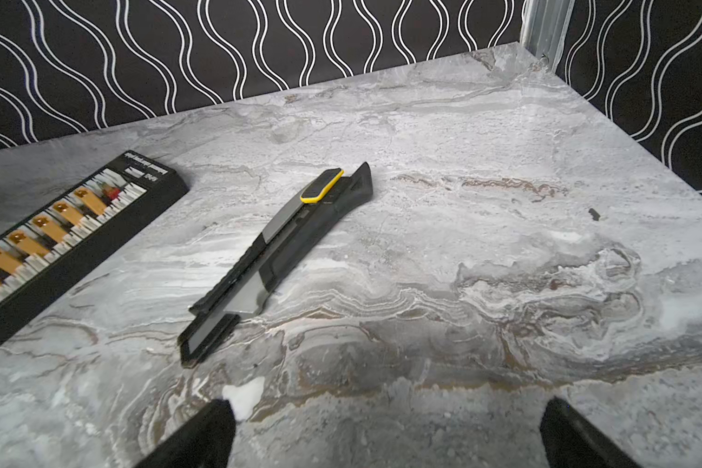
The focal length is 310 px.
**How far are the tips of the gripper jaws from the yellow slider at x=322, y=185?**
approximately 15.1 centimetres

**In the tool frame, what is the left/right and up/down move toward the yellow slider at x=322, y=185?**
left: 4.9 centimetres, up: 2.6 centimetres

